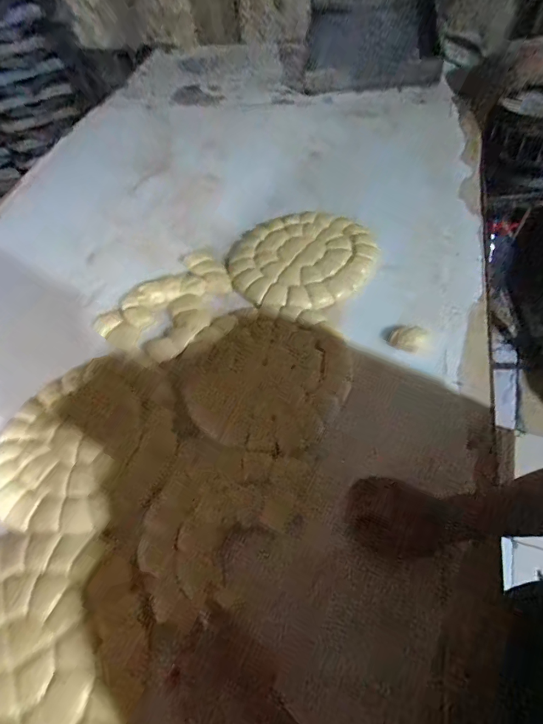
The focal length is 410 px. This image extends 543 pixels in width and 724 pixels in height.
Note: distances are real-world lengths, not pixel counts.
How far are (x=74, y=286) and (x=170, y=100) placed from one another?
89.6cm

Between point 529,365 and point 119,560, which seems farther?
point 529,365

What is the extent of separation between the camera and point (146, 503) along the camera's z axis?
56.1 cm

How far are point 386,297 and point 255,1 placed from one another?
66.93 inches

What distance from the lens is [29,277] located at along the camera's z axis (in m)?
0.91

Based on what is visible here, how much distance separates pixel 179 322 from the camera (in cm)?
78.7

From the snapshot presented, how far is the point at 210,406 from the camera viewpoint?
0.64 m

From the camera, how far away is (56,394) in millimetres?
684

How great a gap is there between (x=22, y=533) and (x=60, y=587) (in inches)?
3.82

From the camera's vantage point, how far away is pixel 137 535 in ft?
1.76

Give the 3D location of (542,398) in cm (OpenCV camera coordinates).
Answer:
(105.6, 14.2, 160.9)

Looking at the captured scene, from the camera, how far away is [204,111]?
141.9 cm

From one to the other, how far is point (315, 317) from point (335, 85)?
97.6cm

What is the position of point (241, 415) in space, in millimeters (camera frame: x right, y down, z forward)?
(-46, 81, 626)

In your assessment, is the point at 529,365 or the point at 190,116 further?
the point at 529,365

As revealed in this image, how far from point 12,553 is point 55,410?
0.21 m

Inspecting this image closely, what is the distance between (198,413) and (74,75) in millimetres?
2452

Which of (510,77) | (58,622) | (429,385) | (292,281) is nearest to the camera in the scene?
(58,622)

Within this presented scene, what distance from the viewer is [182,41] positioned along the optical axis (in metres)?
2.04

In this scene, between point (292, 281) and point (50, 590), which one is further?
point (292, 281)

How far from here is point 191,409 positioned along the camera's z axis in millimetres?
641

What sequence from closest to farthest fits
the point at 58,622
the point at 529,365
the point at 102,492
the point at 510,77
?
the point at 58,622 → the point at 102,492 → the point at 510,77 → the point at 529,365

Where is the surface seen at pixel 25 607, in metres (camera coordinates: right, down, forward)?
(-0.294, 0.294, 0.493)
